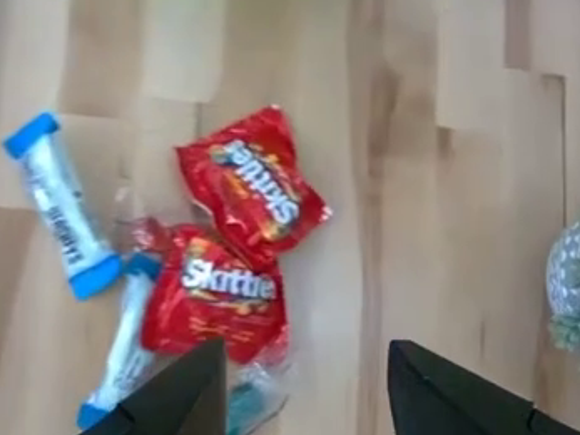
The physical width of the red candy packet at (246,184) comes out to five centimetres.
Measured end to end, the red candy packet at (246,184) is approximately eight centimetres.
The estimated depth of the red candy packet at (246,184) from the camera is twenty-nine centimetres.
